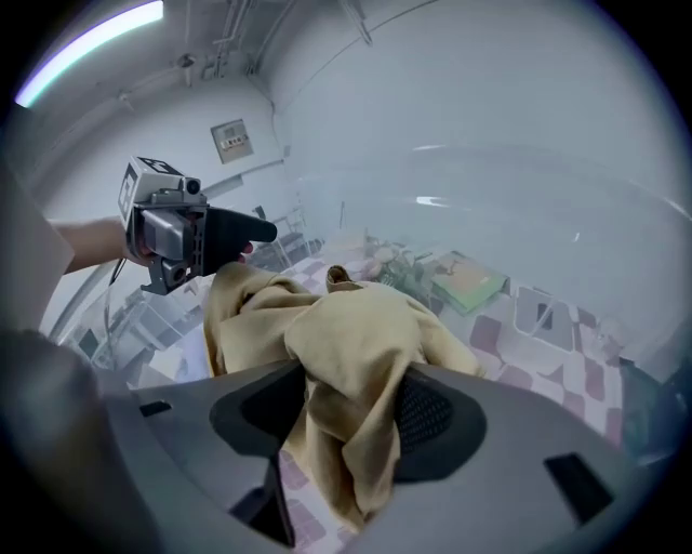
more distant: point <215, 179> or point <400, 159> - point <215, 179>
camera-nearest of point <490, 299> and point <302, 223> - point <490, 299>
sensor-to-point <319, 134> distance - 1.4 meters
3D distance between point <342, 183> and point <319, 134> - 0.6 meters
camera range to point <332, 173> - 1.6 meters
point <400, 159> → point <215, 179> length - 2.2 meters
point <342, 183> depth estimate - 1.6 meters
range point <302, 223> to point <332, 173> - 1.2 meters
